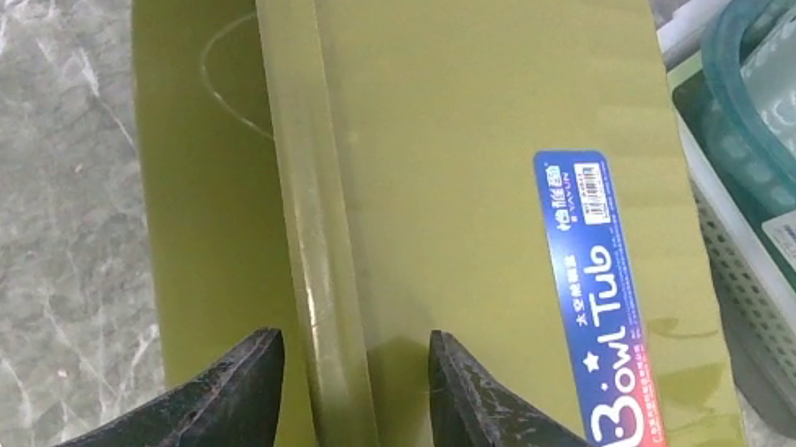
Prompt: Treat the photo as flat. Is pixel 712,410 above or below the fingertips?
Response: below

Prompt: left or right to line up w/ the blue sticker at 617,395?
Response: right

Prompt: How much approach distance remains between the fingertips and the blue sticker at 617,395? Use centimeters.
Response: 0.5

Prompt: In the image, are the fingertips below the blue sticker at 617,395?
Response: no

